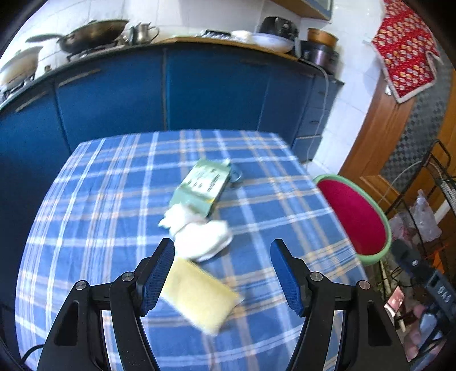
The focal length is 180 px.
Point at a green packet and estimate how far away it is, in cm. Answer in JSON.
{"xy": [202, 183], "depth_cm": 25.2}
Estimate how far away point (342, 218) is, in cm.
43.6
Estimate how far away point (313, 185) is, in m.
0.314
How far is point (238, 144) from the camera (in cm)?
38.8
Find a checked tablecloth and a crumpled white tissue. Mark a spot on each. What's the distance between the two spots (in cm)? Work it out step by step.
Checked tablecloth: at (114, 200), depth ≈ 24.3 cm
Crumpled white tissue: at (199, 234), depth ≈ 18.1 cm
Difference in the image plane ≈ 15.4 cm
Depth difference = 24.3 − 18.1 = 6.2 cm
Straight-line distance = √(difference in the image plane² + depth difference²) = √(15.4² + 6.2²) = 16.6 cm
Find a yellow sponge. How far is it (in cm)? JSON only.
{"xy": [199, 297], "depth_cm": 14.6}
